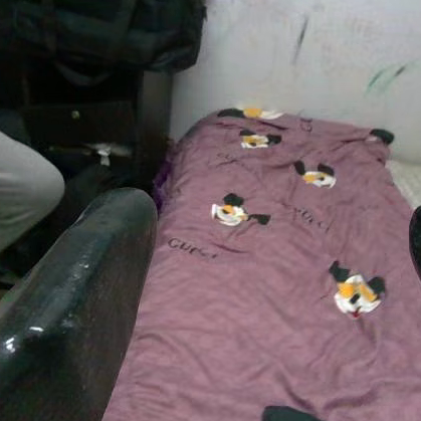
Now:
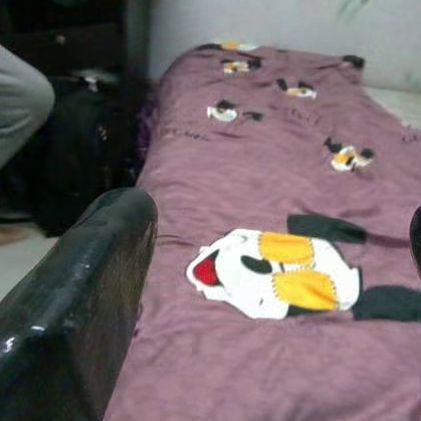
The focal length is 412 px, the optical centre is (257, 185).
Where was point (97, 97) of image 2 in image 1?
[107, 175]
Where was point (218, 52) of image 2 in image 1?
[238, 121]
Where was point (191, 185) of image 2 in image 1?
[169, 340]
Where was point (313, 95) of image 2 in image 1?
[332, 184]
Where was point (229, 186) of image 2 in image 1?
[211, 342]
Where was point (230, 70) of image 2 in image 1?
[248, 145]
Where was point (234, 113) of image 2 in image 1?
[241, 212]
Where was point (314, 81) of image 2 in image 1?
[336, 161]
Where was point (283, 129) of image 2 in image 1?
[289, 240]
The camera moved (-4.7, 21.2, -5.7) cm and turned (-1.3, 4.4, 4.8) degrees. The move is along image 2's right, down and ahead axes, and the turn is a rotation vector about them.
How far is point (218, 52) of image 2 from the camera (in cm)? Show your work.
Same point in image 1: (238, 121)
Lens distortion: small
Corrected for the turn = (238, 121) rotated by (1.3, -4.4, -4.8) degrees = (200, 114)
Disparity in y = 114 − 52 = 62 px
Pixels from centre = 114 − 185 = -71 px
Depth = (focal length × move down − pixels from centre × move ahead) ÷ disparity = (412 × 21.2 − (-71) × (-5.7)) ÷ 62 = (8734.4 − 404.7) ÷ 62 = 8329.7 ÷ 62 = 134.4 cm
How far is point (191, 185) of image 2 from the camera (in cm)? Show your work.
Same point in image 1: (169, 340)
Lens distortion: small
Corrected for the turn = (169, 340) rotated by (1.3, -4.4, -4.8) degrees = (149, 340)
Disparity in y = 340 − 185 = 155 px
Pixels from centre = 340 − 185 = 155 px
Depth = (focal length × move down − pixels from centre × move ahead) ÷ disparity = (412 × 21.2 − 155 × (-5.7)) ÷ 155 = (8734.4 − (-883.5)) ÷ 155 = 9617.9 ÷ 155 = 62.1 cm
